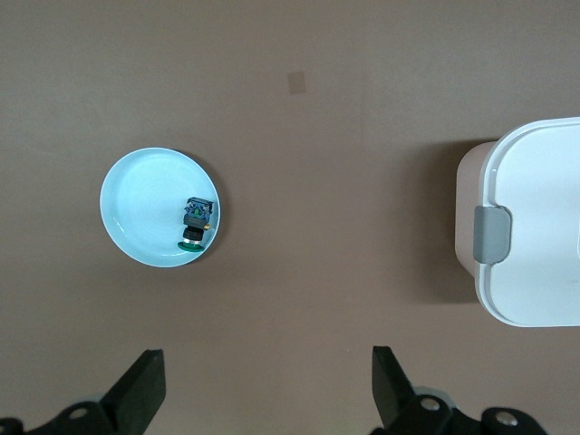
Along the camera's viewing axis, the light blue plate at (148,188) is 541 mm out.
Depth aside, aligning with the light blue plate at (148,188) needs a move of 214 mm left and 80 mm up.
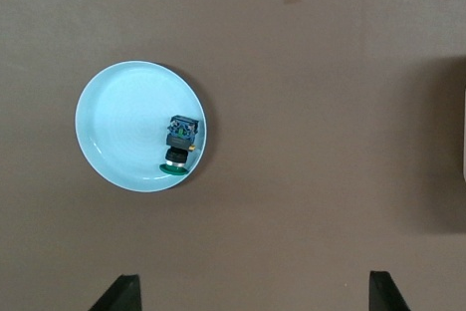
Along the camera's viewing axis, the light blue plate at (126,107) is 544 mm out.
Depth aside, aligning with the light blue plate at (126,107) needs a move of 209 mm left and 66 mm up.
